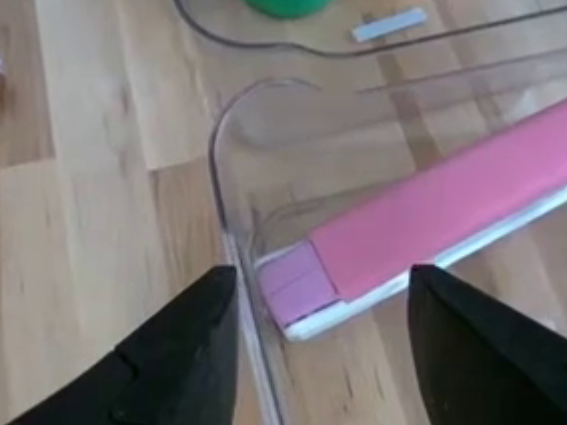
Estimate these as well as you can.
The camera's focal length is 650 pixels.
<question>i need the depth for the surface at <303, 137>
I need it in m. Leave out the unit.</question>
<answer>0.341</answer>
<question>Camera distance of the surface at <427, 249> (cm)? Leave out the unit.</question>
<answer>25.4</answer>
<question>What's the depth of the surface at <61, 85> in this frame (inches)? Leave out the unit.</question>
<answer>13.6</answer>
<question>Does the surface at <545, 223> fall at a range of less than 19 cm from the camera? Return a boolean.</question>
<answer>false</answer>
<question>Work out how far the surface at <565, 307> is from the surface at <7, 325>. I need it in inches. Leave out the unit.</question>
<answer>10.3</answer>
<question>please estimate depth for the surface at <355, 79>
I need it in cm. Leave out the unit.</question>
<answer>35.4</answer>
